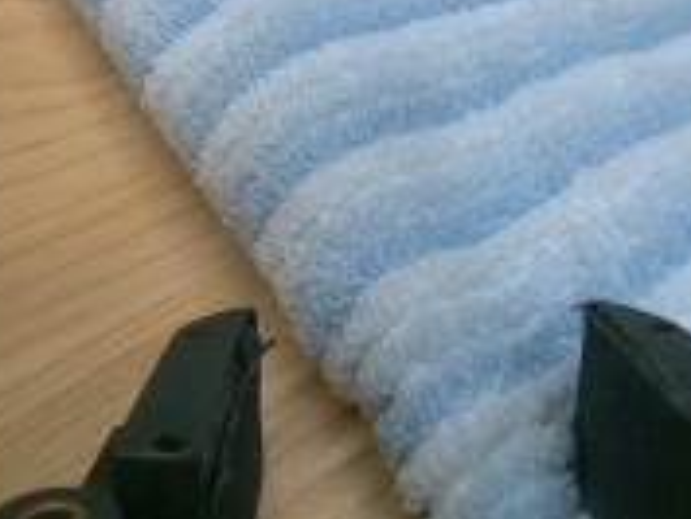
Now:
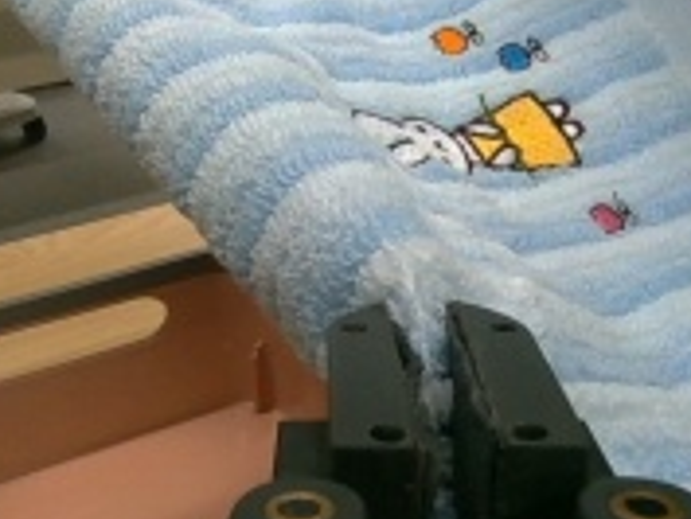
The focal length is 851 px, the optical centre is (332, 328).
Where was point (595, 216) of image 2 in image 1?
moved
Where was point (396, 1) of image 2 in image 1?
out of view
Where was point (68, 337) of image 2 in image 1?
out of view
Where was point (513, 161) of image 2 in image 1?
moved
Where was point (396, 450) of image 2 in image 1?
on the gripper
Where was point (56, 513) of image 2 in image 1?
out of view
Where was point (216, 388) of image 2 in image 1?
out of view
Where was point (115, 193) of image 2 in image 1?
out of view
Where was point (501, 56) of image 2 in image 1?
out of view
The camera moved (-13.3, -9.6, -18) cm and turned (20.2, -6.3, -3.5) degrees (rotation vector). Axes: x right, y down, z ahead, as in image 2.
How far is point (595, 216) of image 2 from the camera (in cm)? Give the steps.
Same point in image 1: it moved, so can't triangulate
Depth by eye ≈ 18.4 cm
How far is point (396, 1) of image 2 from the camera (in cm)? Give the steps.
Same point in image 1: out of view, so can't triangulate
Depth by eye ≈ 20.7 cm
